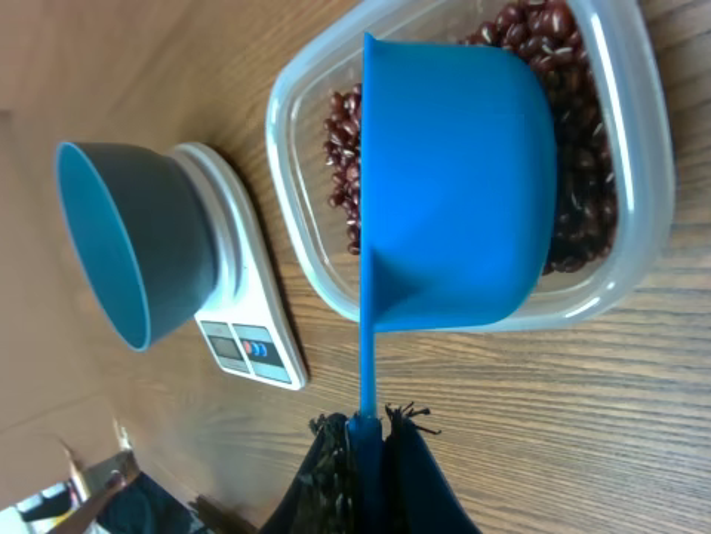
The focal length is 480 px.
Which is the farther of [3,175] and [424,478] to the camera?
[3,175]

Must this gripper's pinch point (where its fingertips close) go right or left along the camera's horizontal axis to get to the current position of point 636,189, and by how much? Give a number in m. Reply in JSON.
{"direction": "right", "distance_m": 0.062}

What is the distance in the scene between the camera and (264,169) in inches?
14.52

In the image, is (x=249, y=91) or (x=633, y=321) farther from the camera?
(x=249, y=91)

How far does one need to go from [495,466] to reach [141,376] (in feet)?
2.365

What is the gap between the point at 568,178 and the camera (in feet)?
0.487

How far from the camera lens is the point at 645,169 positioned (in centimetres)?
11.0

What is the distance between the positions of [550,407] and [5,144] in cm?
121.9

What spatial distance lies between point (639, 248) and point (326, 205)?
0.480 feet

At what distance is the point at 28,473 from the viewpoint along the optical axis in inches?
40.84

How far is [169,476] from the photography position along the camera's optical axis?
0.920 meters

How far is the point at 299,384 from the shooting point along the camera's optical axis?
0.404 meters

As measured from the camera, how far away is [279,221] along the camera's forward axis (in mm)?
374

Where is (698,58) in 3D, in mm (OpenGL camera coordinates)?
(115, 70, -153)

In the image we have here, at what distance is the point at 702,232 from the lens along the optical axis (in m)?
0.166

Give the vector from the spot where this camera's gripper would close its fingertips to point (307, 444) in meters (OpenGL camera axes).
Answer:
(-0.050, -0.131, -0.358)

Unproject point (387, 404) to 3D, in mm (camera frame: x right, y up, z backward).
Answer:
(23, -97, -340)

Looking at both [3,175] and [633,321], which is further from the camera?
[3,175]

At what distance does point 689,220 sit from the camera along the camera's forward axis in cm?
16.8

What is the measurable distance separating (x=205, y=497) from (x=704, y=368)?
0.773 m

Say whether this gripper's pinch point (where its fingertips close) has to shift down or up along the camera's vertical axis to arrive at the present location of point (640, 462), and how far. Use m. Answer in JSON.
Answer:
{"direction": "down", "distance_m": 0.054}

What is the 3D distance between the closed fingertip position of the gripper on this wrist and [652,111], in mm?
97

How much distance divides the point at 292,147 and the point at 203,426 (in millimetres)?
557

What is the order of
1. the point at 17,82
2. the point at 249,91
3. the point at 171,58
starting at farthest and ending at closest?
the point at 17,82
the point at 171,58
the point at 249,91

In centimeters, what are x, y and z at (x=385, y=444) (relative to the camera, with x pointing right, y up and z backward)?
(0.5, -2.9, -8.0)

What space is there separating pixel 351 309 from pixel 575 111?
0.122 meters

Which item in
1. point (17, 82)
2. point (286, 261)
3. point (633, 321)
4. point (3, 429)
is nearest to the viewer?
point (633, 321)
